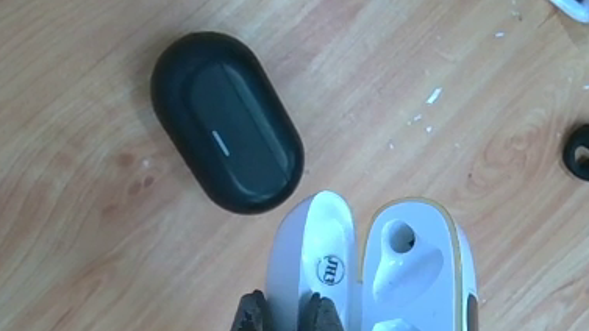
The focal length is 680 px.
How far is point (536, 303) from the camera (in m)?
0.327
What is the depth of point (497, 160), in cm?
29.6
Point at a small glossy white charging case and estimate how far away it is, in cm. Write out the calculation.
Position in the image: (403, 294)
Opposite edges: (269, 302), (476, 318)
Apparent size = √((476 - 269)² + (318 - 302)²) = 208 px
Actual size ≈ 4.6 cm
Depth = focal length × actual size / apparent size = 680 × 4.6 / 208 = 15.0 cm
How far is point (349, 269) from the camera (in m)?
0.148
